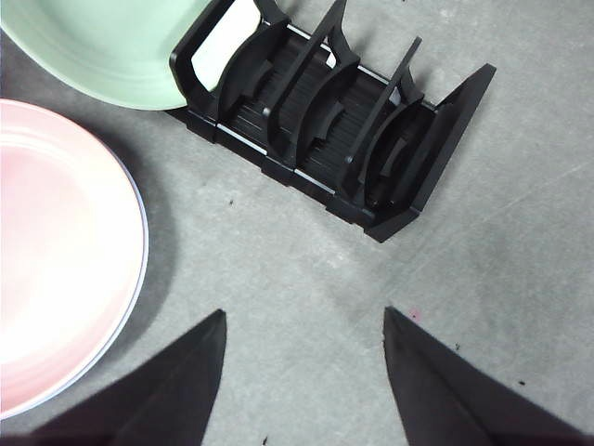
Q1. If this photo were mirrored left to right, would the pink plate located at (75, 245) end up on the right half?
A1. yes

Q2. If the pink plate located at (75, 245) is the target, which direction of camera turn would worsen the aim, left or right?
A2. right

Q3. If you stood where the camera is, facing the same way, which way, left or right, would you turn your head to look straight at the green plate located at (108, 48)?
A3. left

